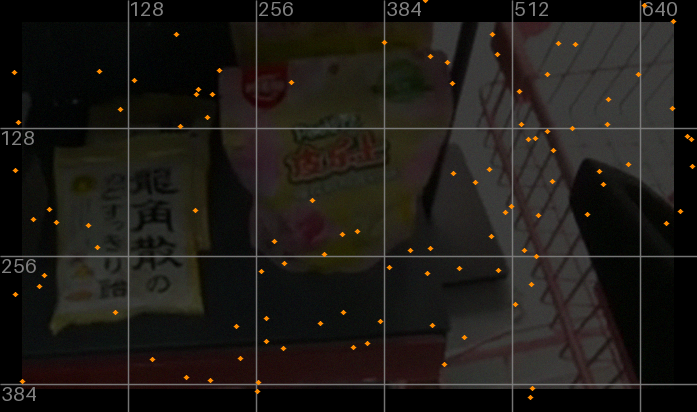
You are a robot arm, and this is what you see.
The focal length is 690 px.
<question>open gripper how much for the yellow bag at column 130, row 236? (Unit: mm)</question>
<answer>120 millimetres</answer>
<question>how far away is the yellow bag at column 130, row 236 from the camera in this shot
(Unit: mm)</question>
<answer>625 millimetres</answer>
